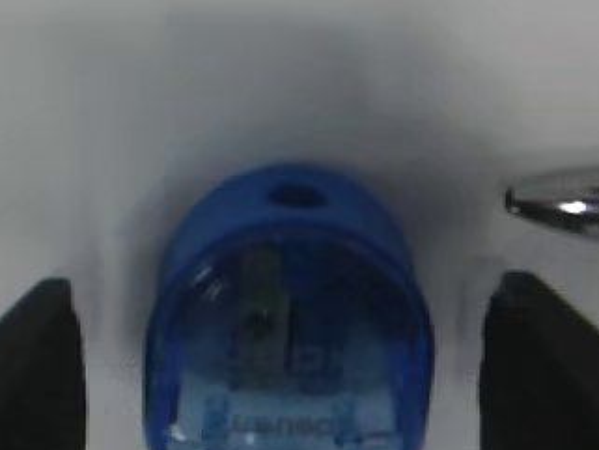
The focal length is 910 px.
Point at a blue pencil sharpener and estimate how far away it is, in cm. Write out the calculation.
Pixel: (290, 368)
Edge pixels: (152, 316), (431, 336)
Span in pixels = √((431 - 152)² + (336 - 316)²) = 280 px
Actual span ≈ 3.5 cm
Distance from the camera = focal length · actual span / span in pixels = 910 · 3.5 / 280 = 11.4 cm
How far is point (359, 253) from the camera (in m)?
0.111
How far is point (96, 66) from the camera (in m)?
0.122
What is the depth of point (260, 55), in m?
0.121
